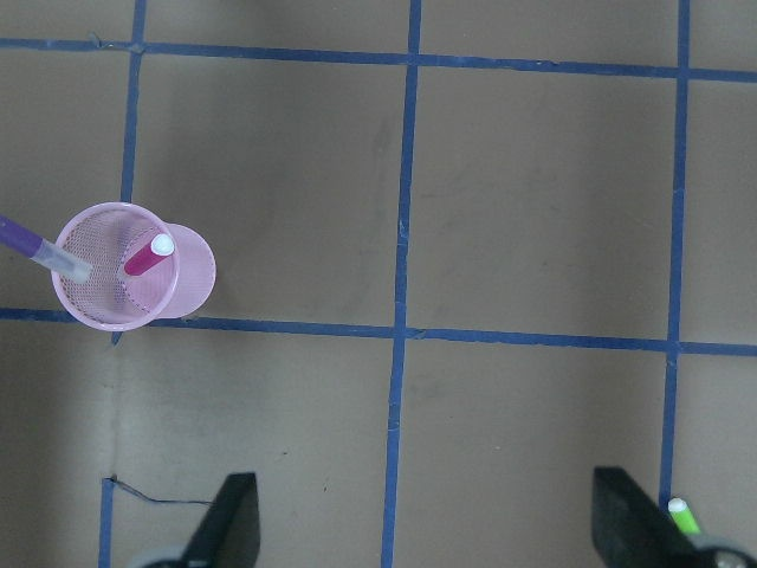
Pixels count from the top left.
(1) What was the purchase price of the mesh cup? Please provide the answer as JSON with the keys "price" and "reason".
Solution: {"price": null, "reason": "The purchase price cannot be determined from the photo."}
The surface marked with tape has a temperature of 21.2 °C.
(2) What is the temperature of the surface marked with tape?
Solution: The temperature of the surface marked with tape is 21.2 °C.
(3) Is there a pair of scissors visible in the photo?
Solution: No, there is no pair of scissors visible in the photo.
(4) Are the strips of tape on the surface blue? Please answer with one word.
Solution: Yes
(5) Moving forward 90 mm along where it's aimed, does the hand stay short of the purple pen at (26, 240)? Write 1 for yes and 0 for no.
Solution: 1
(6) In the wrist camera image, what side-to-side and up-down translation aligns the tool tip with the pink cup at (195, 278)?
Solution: 158 mm left / 32 mm up
